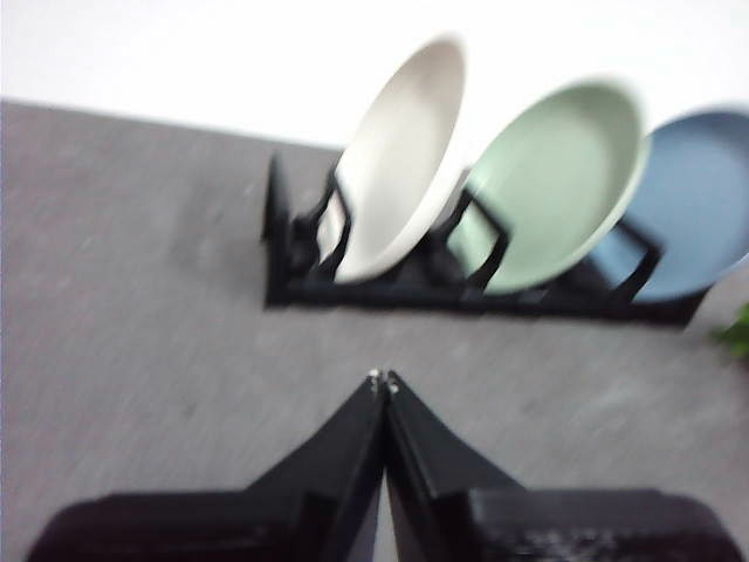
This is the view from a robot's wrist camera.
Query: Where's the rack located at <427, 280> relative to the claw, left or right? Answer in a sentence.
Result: Compared with the jaws, the rack located at <427, 280> is off to the right.
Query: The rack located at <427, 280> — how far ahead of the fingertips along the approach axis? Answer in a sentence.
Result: The rack located at <427, 280> lies ahead of the gripper tips, along the gripper axis, by 33.4 cm.
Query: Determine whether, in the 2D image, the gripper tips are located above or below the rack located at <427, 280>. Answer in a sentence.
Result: In the 2D image, the gripper tips are below the rack located at <427, 280>.
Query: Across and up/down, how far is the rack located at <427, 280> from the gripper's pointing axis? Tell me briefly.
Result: Move 4.0 cm to the right and 9.5 cm down.
